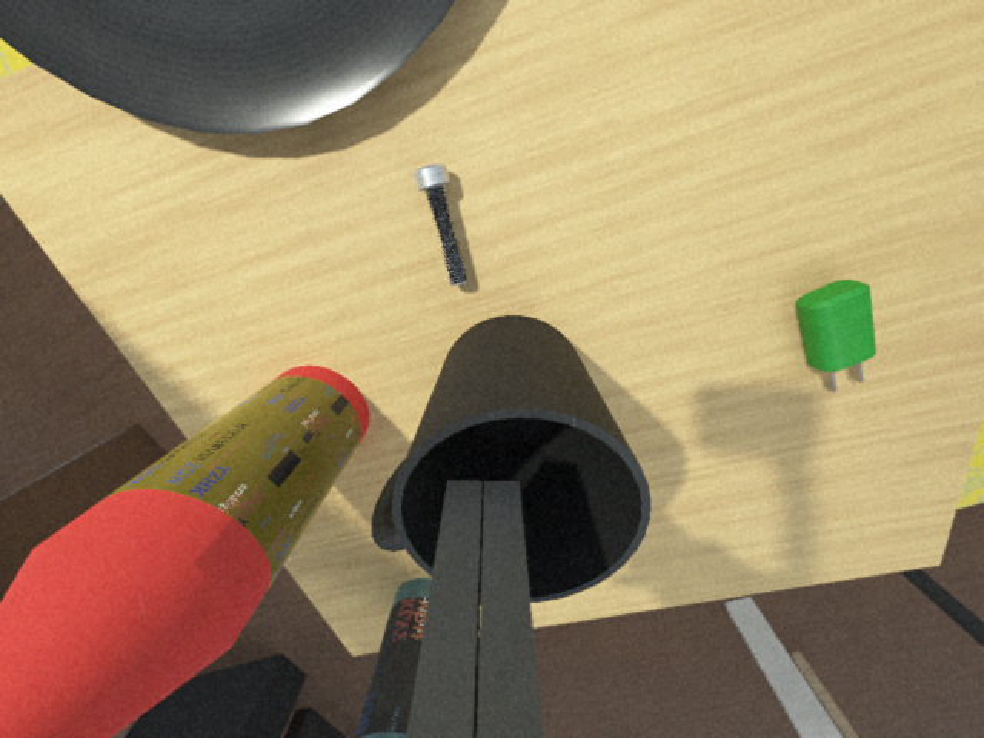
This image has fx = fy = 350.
**you're the gripper. is the bottle seen at (171,561) less than 20 cm from your fingertips? Yes or no?**
Yes

**Determine the lateral and vertical displacement of the end effector required to align it with the charger seen at (837,329) in the gripper frame. Reply in plain English.**
Correction is 17.1 cm to the right and 3.7 cm up.

**To have my jaws aim straight at the bolt seen at (435,196), which way in my camera view: up or down? Reply in plain English.**
It has to go up to point at the bolt seen at (435,196).

**fingertips—the spot at pixel (392,359) distance? Reply in plain English.**
The fingertips are 10.9 cm from the spot at pixel (392,359).

**Fingertip proximity: the bottle seen at (395,664) or the spot at pixel (961,474)? Reply in plain English.**
It's the bottle seen at (395,664) that's closer.

**How far the fingers are from the mug seen at (548,458)? Reply in plain English.**
My estimate: 8.0 cm.

**What translation, sideways and vertical only, points the jaws at the spot at pixel (772,157)? Reply in plain English.**
Adjust 13.0 cm to the right and 11.1 cm up.

**Which way should the end effector shift to line up with the bolt seen at (435,196), left or right? Reply in plain English.**
Pretty sure it's left.

